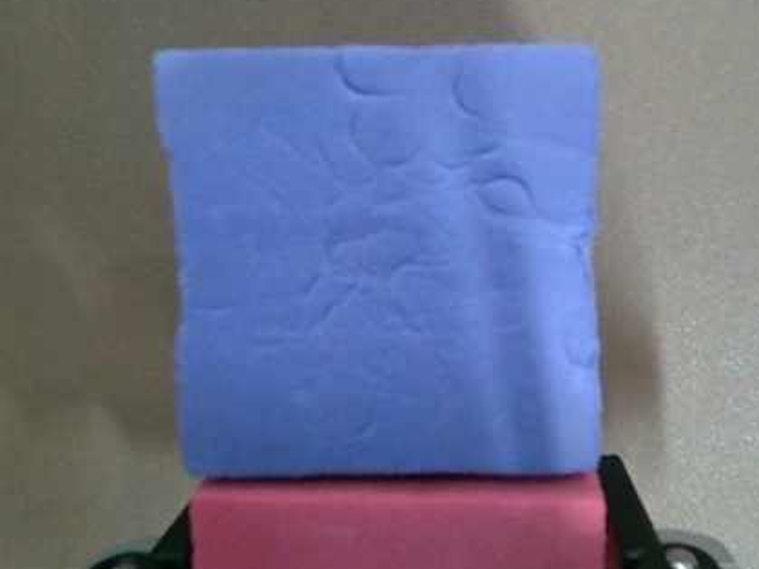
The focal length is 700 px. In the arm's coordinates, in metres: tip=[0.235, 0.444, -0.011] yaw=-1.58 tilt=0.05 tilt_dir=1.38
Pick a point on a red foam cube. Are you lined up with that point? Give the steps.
Red foam cube: pixel (399, 566)
Going straight down, the gripper lands at: (422, 477)
Offset right in the image ≈ 0.004 m
Offset up in the image ≈ 0.018 m (measured in the arm's xy plane; from this camera angle, the point appears below the landing spot)
Image right, in the arm's axes = (cos(yaw), sin(yaw)) = (cos(-1.58), sin(-1.58)) = (-0.009, -1.000)
Image up, in the arm's axes = (-sin(yaw), cos(yaw)) = (1.000, -0.009)
Move = offset right × image right + offset up × image up = 0.004 × (-0.009, -1.000) + 0.018 × (1.000, -0.009) = (0.018, -0.004) m
Target = tip + move = (0.235, 0.444) + (0.018, -0.004) = (0.253, 0.440) m
Distance to move = √(0.018² + (-0.004)²) = 0.018 m
Lined up (within 0.02 m)? 0.018 < 0.02, so yes
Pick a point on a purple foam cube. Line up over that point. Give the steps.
Purple foam cube: pixel (384, 265)
Going straight down, the gripper lands at: (422, 477)
Offset right in the image ≈ 0.003 m
Offset up in the image ≈ 0.061 m
Image right, in the arm's axes = (cos(yaw), sin(yaw)) = (cos(-1.58), sin(-1.58)) = (-0.009, -1.000)
Image up, in the arm's axes = (-sin(yaw), cos(yaw)) = (1.000, -0.009)
Move = offset right × image right + offset up × image up = 0.003 × (-0.009, -1.000) + 0.061 × (1.000, -0.009) = (0.061, -0.004) m
Target = tip + move = (0.235, 0.444) + (0.061, -0.004) = (0.296, 0.440) m
Distance to move = √(0.061² + (-0.004)²) = 0.061 m
Lined up to begin with (within 0.02 m)? 0.061 ≥ 0.02, so no
